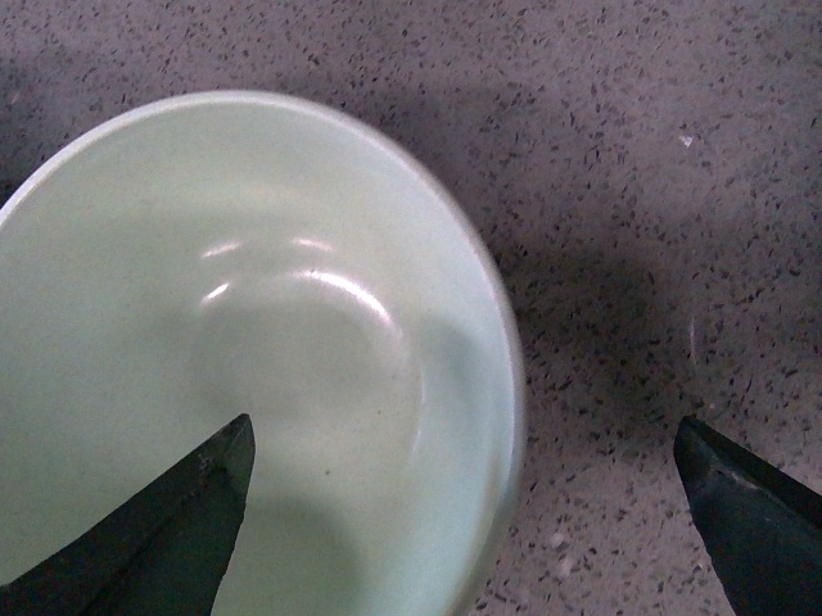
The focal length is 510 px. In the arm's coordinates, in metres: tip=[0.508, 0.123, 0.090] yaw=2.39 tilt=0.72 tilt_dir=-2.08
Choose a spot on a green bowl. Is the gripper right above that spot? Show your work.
Green bowl: at (226, 256)
Going straight down, the gripper lands at: (473, 420)
Offset right in the picture: about -0.072 m
Offset up in the picture: about 0.048 m
Picture right, in the arm's axes = (cos(yaw), sin(yaw)) = (cos(2.39), sin(2.39)) = (-0.731, 0.683)
Picture up, in the arm's axes = (-sin(yaw), cos(yaw)) = (-0.683, -0.731)
Move = offset right * picture right + offset up * picture up = -0.072 * (-0.731, 0.683) + 0.048 * (-0.683, -0.731) = (0.020, -0.084) m
Goal = tip + move = (0.508, 0.123) + (0.020, -0.084) = (0.528, 0.039) m
Length of the move = sqrt(0.020^2 + (-0.084)^2) = 0.086 m
Lined up (within 0.02 m)? 0.086 >= 0.02, so no
